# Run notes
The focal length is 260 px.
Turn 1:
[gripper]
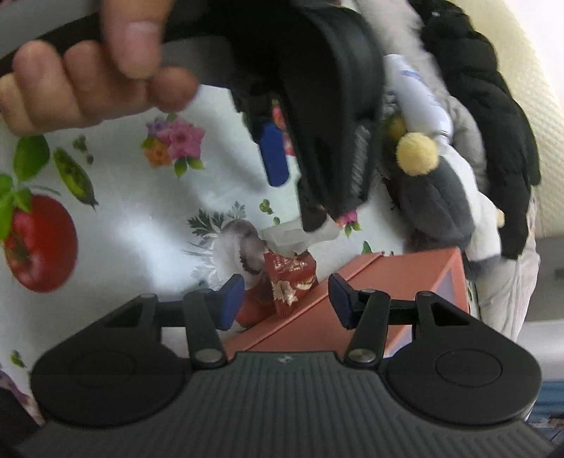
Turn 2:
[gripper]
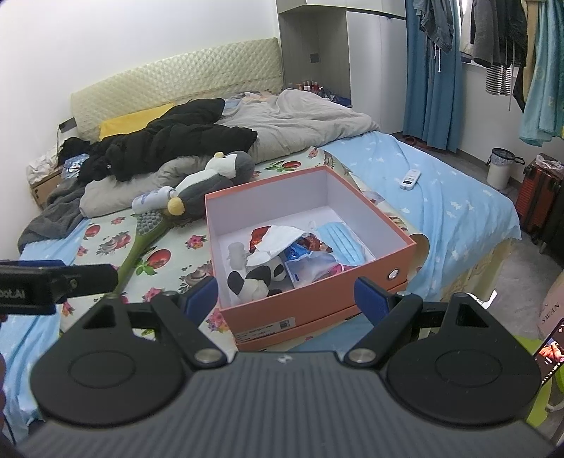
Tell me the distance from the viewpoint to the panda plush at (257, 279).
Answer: 17.8 inches
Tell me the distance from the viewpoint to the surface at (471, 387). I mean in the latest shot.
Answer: 1.5 inches
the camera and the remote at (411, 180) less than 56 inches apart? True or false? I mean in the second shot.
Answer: true
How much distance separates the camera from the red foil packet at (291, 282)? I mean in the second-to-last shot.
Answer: 8.4 inches
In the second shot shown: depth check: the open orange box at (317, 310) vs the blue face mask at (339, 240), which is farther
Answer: the blue face mask
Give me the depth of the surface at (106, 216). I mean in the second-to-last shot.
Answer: 6.4 inches
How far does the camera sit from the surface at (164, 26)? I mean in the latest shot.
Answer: 60.3 inches
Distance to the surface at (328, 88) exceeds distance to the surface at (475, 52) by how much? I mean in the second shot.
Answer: 59.2 inches
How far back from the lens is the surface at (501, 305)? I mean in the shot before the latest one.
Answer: 19.7 inches
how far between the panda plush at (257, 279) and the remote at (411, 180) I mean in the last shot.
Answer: 22.8 inches
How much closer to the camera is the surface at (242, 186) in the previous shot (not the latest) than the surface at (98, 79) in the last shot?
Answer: 50.0 inches
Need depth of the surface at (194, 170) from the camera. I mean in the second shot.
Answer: 34.6 inches
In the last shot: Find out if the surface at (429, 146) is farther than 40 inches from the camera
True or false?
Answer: true
